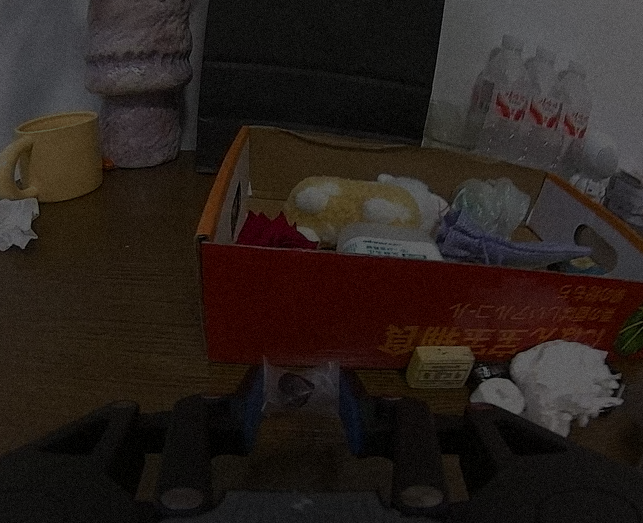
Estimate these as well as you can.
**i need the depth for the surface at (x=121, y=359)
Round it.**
roughly 19 centimetres

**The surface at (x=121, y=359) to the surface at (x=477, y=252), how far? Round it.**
roughly 23 centimetres

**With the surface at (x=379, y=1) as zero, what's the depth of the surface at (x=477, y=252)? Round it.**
roughly -10 centimetres

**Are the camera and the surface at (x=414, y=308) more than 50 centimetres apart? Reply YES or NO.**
NO

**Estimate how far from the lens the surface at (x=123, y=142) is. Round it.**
roughly 43 centimetres

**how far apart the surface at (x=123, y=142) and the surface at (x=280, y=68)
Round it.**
roughly 20 centimetres

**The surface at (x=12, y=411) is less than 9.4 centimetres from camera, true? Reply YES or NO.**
NO

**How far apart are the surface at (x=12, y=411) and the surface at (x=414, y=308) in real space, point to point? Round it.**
roughly 21 centimetres

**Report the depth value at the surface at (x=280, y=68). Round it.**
roughly 41 centimetres

